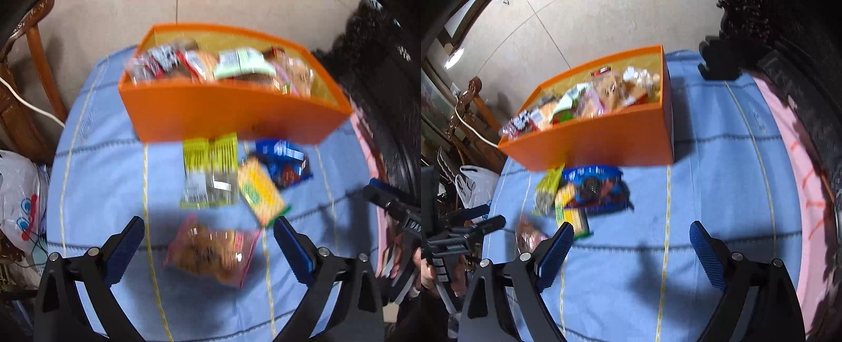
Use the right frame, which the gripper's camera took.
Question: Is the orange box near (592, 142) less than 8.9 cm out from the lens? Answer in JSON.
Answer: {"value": false}

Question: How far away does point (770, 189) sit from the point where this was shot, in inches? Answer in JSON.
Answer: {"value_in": 6.8}

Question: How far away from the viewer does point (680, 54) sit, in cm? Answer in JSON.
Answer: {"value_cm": 32.7}

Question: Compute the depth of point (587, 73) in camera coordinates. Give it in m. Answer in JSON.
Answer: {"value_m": 0.310}

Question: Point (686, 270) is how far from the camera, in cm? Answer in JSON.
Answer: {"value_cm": 17.0}

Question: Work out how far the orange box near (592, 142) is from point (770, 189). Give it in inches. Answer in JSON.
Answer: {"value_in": 10.5}

